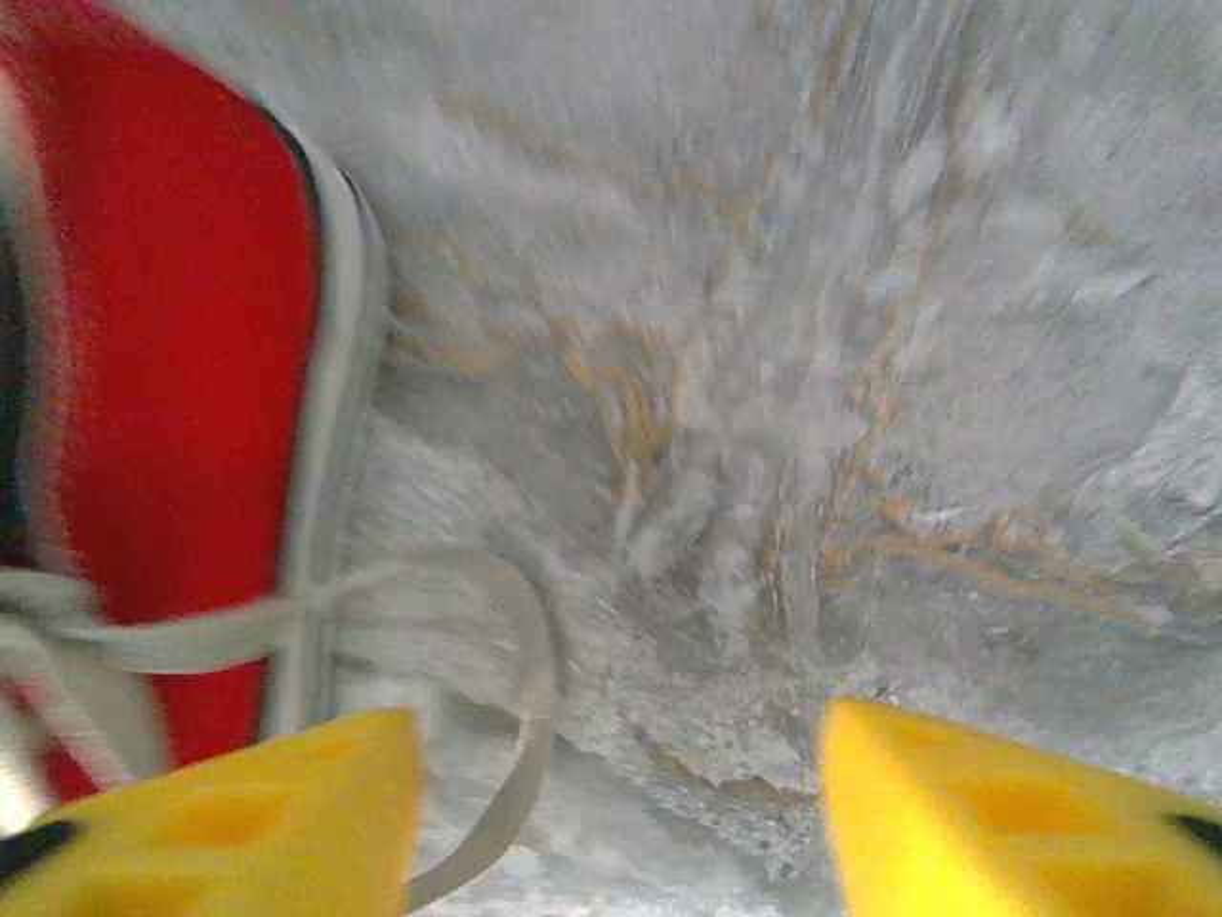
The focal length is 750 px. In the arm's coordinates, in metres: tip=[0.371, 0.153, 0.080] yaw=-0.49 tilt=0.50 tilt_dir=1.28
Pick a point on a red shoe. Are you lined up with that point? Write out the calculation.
Red shoe: pixel (174, 365)
Going straight down, the gripper lands at: (654, 640)
Offset right in the image ~ -0.080 m
Offset up in the image ~ 0.055 m
Image right, in the arm's axes = (cos(yaw), sin(yaw)) = (cos(-0.49), sin(-0.49)) = (0.882, -0.471)
Image up, in the arm's axes = (-sin(yaw), cos(yaw)) = (0.471, 0.882)
Move = offset right * image right + offset up * image up = -0.080 * (0.882, -0.471) + 0.055 * (0.471, 0.882) = (-0.045, 0.086) m
New position = tip + move = (0.371, 0.153) + (-0.045, 0.086) = (0.326, 0.239) m
Distance to move = sqrt((-0.045)**2 + 0.086**2) = 0.097 m
Lined up (within 0.02 m)? 0.097 >= 0.02, so no
